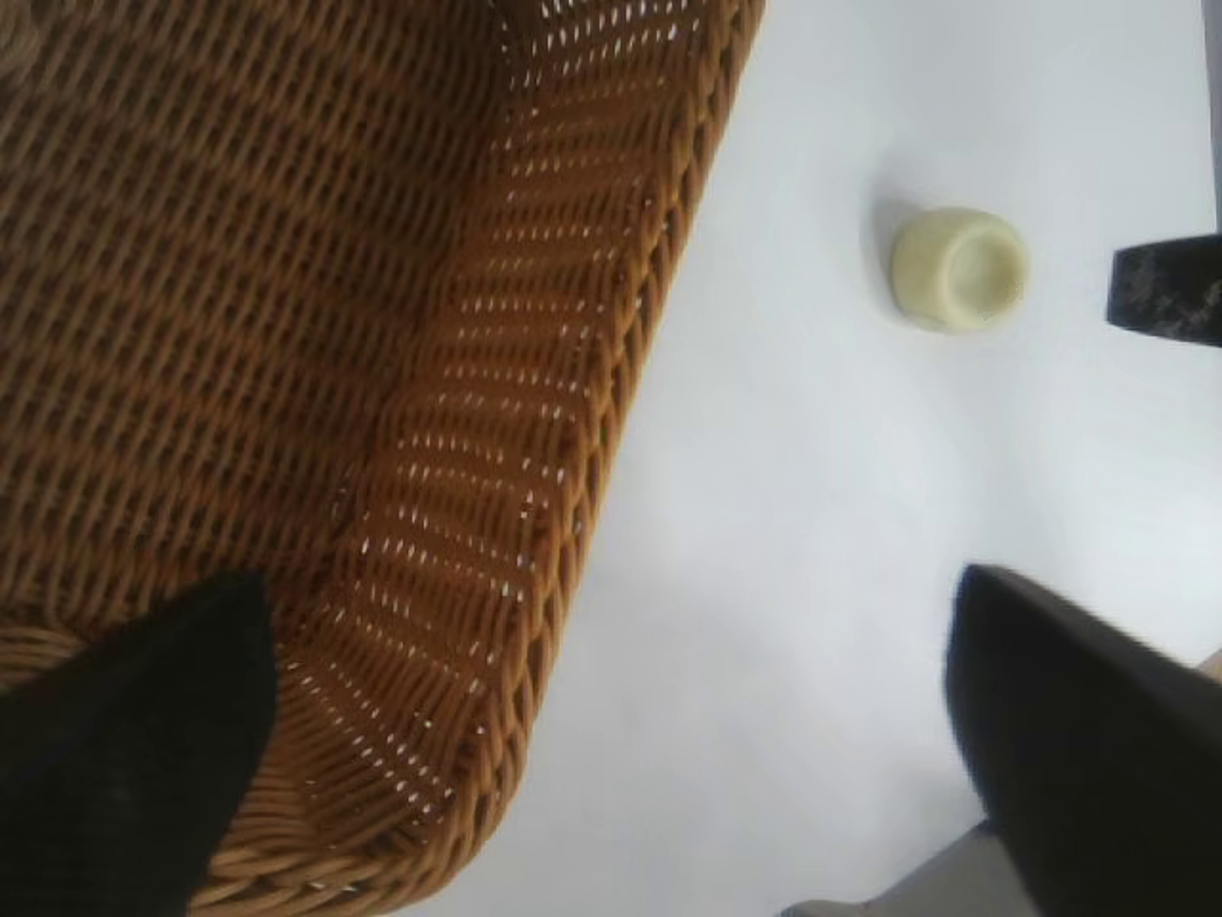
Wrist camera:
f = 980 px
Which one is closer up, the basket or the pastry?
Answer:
The basket.
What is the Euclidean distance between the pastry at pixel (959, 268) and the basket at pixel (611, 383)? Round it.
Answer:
10 inches.
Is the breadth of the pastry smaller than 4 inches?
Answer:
Yes.
